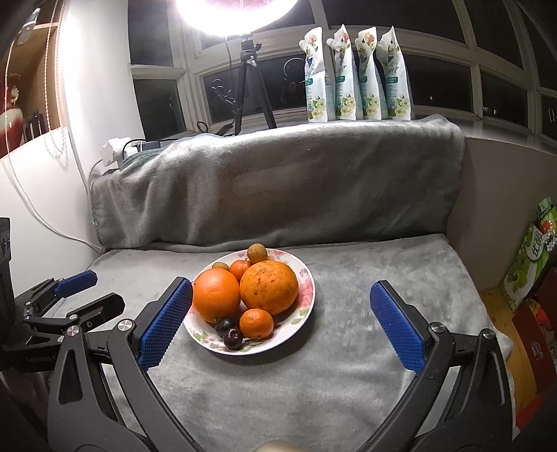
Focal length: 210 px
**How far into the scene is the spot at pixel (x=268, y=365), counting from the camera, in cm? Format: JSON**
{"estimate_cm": 19.3}

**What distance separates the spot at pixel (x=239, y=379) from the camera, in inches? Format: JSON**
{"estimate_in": 7.1}

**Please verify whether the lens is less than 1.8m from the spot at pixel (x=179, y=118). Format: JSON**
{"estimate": true}

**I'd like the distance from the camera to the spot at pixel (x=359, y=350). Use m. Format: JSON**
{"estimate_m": 0.188}

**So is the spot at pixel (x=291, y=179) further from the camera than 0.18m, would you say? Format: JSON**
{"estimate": true}

